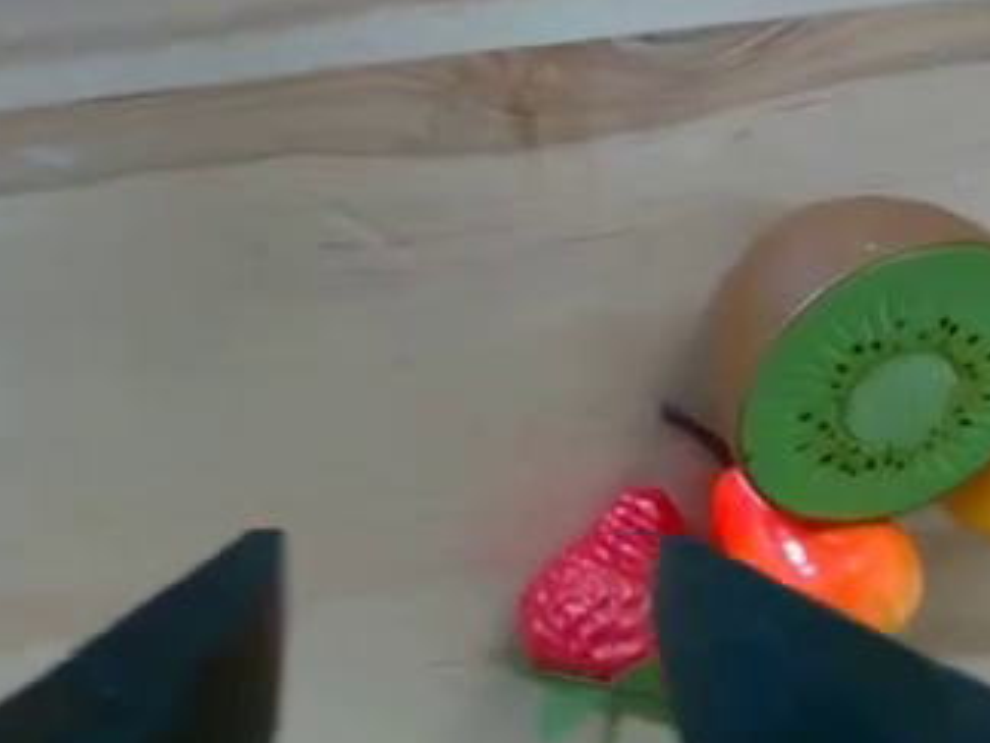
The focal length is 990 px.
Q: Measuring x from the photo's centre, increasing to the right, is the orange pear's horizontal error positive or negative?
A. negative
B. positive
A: B
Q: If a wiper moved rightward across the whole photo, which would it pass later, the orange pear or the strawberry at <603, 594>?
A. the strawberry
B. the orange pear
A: B
